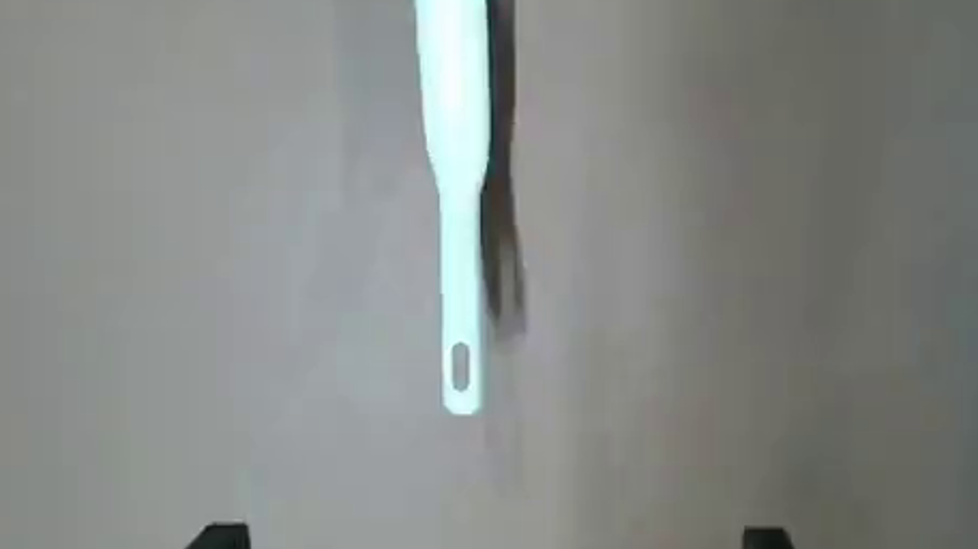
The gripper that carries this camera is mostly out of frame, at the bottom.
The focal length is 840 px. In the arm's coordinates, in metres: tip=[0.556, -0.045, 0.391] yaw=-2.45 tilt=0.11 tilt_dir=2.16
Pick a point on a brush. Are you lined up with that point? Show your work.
Brush: pixel (449, 155)
Where the gripper would land: (550, 209)
Error right in the image ≈ -0.058 m
Error up in the image ≈ 0.039 m
Image right, in the arm's axes = (cos(yaw), sin(yaw)) = (cos(-2.45), sin(-2.45)) = (-0.770, -0.638)
Image up, in the arm's axes = (-sin(yaw), cos(yaw)) = (0.638, -0.770)
Move = error right · image right + error up · image up = -0.058 · (-0.770, -0.638) + 0.039 · (0.638, -0.770) = (0.070, 0.007) m
Target = tip + move = (0.556, -0.045) + (0.070, 0.007) = (0.626, -0.038) m
Distance to move = √(0.070² + 0.007²) = 0.070 m
Lined up (within 0.02 m)? 0.070 ≥ 0.02, so no
